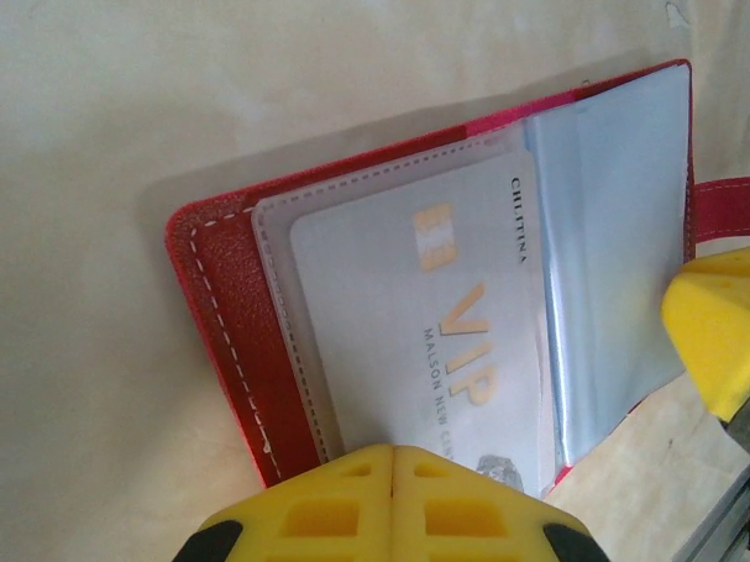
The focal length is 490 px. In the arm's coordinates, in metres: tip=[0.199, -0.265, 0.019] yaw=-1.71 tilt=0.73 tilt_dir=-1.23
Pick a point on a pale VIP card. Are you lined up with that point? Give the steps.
Pale VIP card: pixel (420, 329)
Where the gripper would land if it went straight down: (368, 456)
Gap right in the picture ≈ 0.004 m
Gap up in the picture ≈ 0.028 m
Picture right, in the arm's axes = (cos(yaw), sin(yaw)) = (cos(-1.71), sin(-1.71)) = (-0.139, -0.990)
Picture up, in the arm's axes = (-sin(yaw), cos(yaw)) = (0.990, -0.139)
Move = gap right · picture right + gap up · picture up = 0.004 · (-0.139, -0.990) + 0.028 · (0.990, -0.139) = (0.027, -0.008) m
New position = tip + move = (0.199, -0.265) + (0.027, -0.008) = (0.226, -0.273) m
Length of the move = √(0.027² + (-0.008)²) = 0.028 m
Lined up (within 0.02 m)? 0.028 ≥ 0.02, so no
